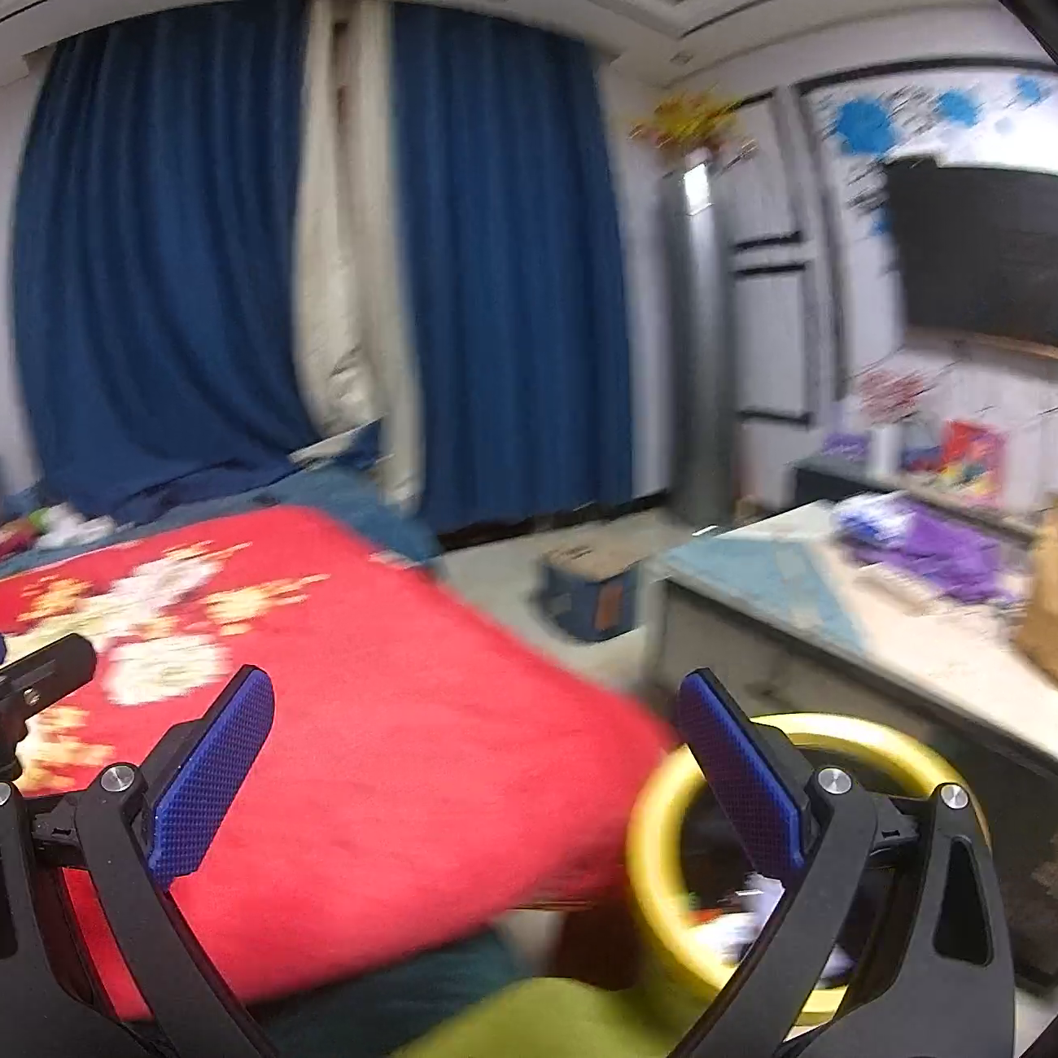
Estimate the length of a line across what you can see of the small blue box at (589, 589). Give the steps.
Real size ≈ 28.9 cm
Edge pixels: (541, 587), (637, 592)
Size in the image = √((637 − 541)² + (592 − 587)²) = 96 px
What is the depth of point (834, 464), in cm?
162.3
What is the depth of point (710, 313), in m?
1.99
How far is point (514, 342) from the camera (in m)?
2.02
